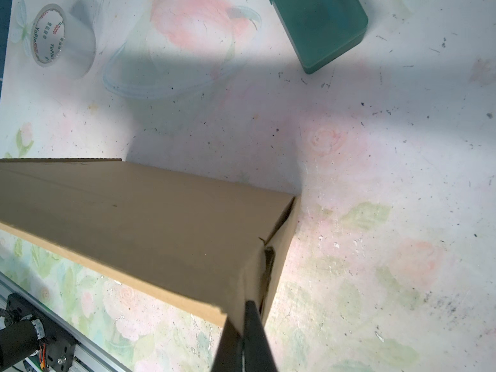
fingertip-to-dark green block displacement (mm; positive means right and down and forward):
92, -134, 218
